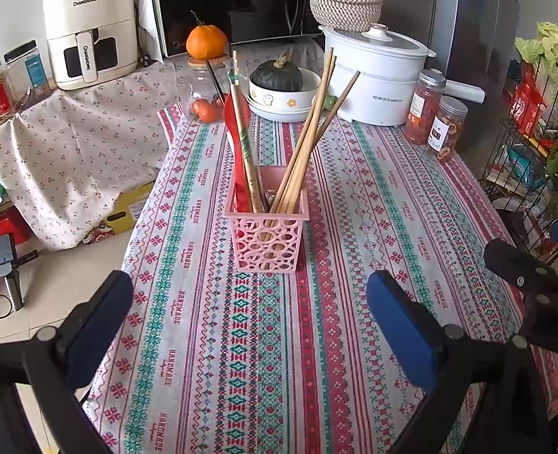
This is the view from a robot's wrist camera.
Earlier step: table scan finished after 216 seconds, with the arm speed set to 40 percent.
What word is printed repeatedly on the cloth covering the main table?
The word "HANDMADE" is printed on it over and over.

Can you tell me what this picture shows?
A robot's view of a kitchen-like space, with a pink basket of utensils on a patterned tablecloth and jars, bowls, a white cooker and an orange pumpkin around it.

Depth of the red spoon near (236, 135) from the viewer (centimetres)? Reply in plain English.
The distance from the camera to the red spoon near (236, 135) is 25.8 centimetres.

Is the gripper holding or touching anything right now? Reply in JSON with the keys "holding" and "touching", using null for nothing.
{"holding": null, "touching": null}

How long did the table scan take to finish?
216 seconds

The cloth-covered side shelf near (71, 144) is how far from the camera (centimetres)? Reply in plain English.
The camera is separated from the cloth-covered side shelf near (71, 144) by 52.2 centimetres.

